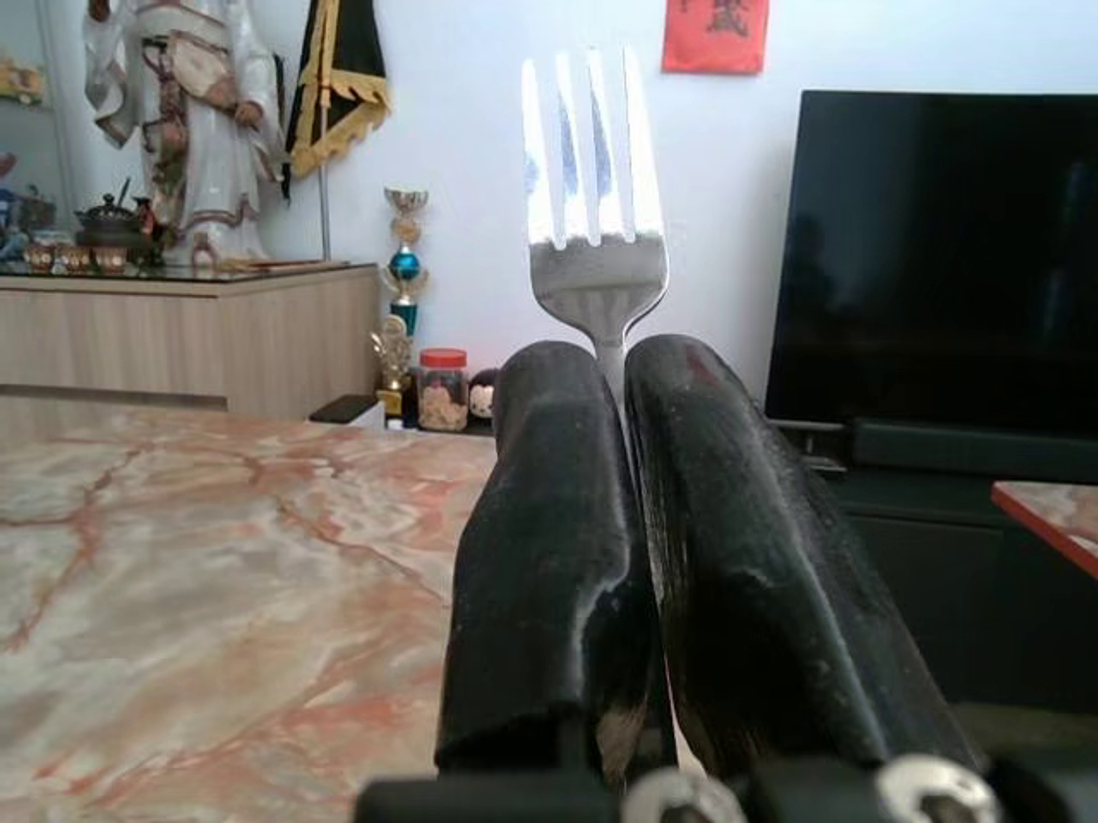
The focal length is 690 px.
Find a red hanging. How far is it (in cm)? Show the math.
Location: (711, 36)
Endpoints: (664, 37), (766, 37)
Size in pixels = 766 − 664 = 102 px
Actual size ≈ 19.3 cm
Distance = focal length × actual size / size in pixels = 690 × 19.3 / 102 = 130.6 cm
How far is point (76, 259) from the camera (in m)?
1.093
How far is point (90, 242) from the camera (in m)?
1.102
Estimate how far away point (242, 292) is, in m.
1.054
